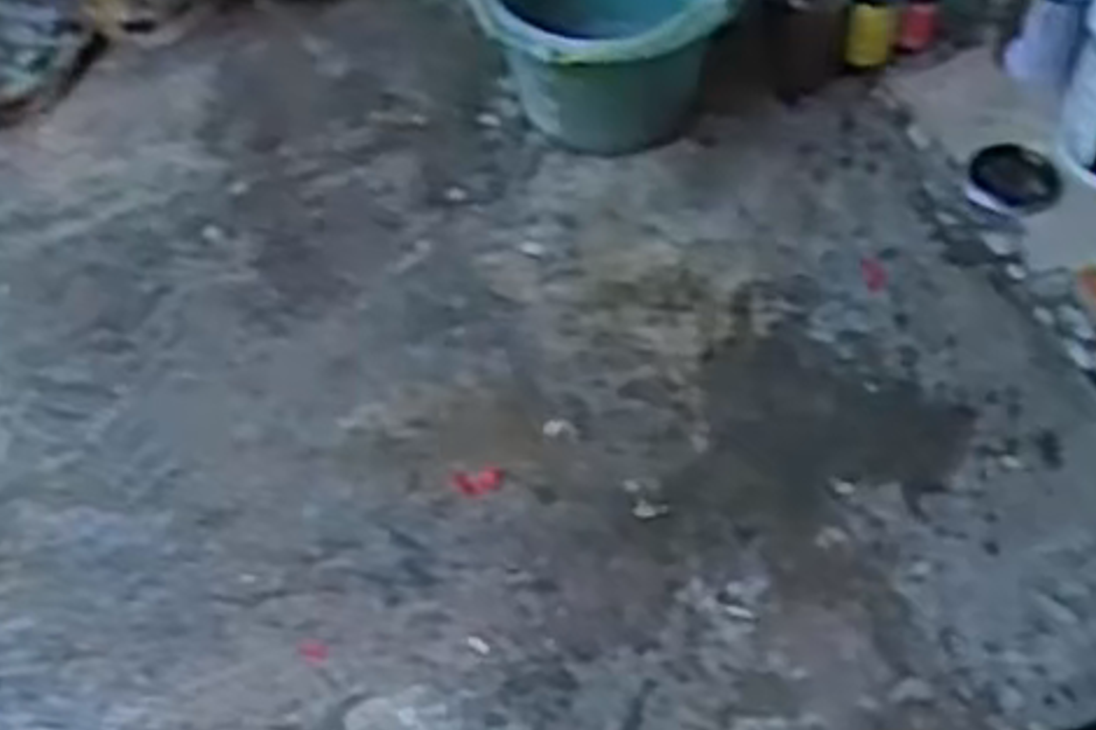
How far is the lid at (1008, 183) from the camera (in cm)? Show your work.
Opposite edges: (965, 180), (1062, 180)
Physical span ≈ 10.4 cm
Span in the image = 1062 - 965 = 97 px
Focal length ≈ 1680 px
Depth = focal length × physical span / span in the image = 1680 × 10.4 / 97 = 180.1 cm
